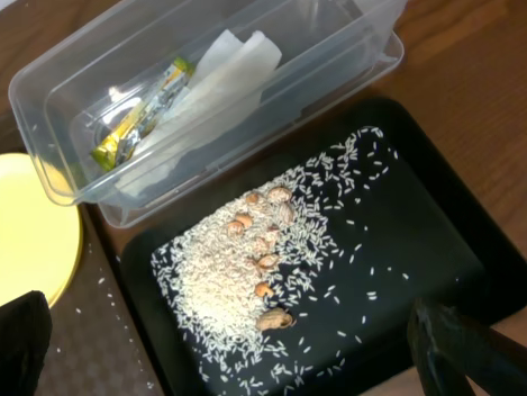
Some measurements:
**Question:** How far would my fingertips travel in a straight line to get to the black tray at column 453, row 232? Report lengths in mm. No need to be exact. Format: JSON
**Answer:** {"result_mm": 274}

